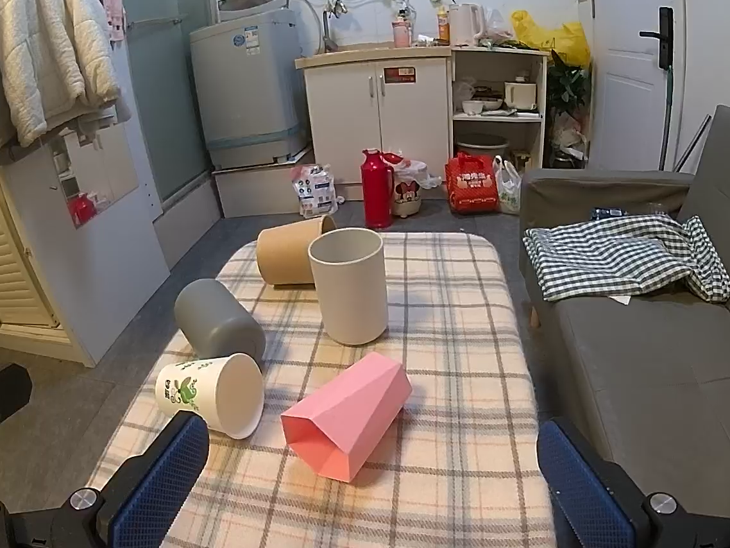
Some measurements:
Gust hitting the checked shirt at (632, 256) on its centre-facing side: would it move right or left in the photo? Right.
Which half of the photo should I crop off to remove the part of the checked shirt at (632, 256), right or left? Right.
